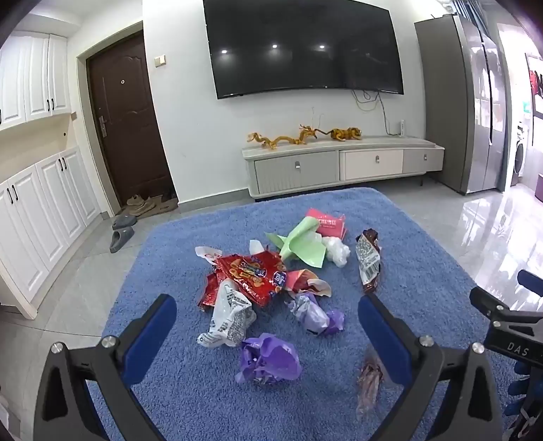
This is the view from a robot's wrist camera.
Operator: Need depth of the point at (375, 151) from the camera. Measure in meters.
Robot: 1.426 m
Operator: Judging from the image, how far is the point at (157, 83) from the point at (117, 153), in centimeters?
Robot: 108.6 cm
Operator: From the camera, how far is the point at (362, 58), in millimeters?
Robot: 1250 mm
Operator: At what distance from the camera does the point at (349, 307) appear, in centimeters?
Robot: 23.8 cm
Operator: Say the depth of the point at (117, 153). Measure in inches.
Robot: 72.4 in
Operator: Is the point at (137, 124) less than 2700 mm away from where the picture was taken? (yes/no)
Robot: Yes
